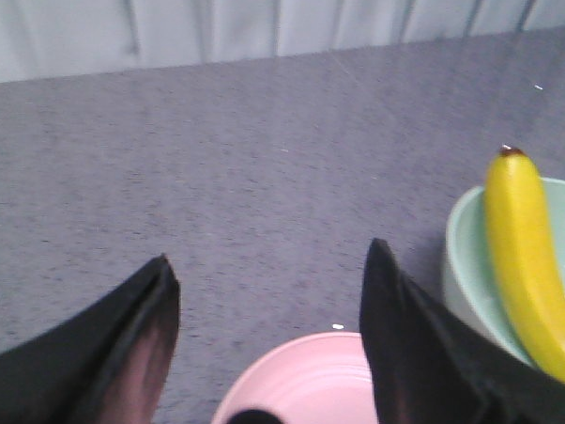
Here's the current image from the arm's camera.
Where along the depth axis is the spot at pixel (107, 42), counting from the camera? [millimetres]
554 millimetres

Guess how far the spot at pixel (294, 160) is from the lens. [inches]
19.7 inches

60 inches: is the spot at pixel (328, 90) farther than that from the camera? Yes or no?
no

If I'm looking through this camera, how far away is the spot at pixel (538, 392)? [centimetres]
6.8 centimetres

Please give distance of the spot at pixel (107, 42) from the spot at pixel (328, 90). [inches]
11.1 inches

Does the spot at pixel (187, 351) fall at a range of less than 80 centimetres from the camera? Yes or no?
yes

